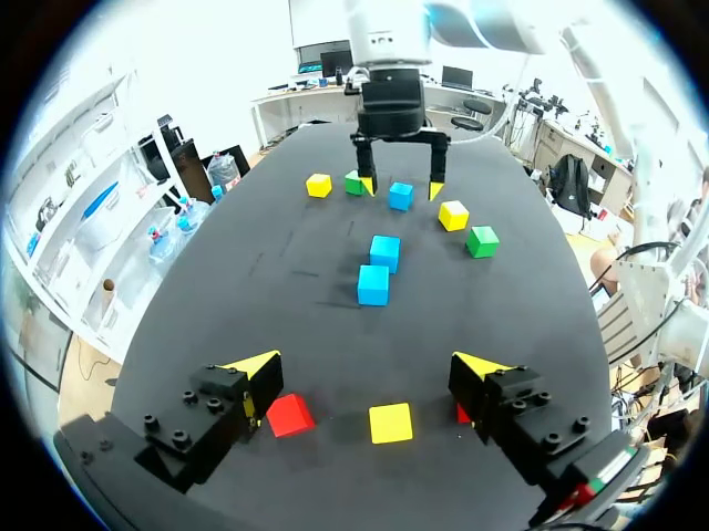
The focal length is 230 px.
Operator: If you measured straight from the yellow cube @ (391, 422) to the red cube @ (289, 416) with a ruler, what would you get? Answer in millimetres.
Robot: ~79 millimetres
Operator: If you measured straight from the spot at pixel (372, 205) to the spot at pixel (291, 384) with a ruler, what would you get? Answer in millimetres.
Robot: ~279 millimetres
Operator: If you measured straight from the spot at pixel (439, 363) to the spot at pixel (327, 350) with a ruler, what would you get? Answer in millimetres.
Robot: ~109 millimetres
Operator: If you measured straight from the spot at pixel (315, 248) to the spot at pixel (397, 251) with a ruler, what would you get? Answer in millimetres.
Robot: ~113 millimetres
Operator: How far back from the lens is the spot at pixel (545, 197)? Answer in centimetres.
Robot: ~137.5 centimetres
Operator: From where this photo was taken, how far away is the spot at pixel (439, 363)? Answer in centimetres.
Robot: ~20.2 centimetres
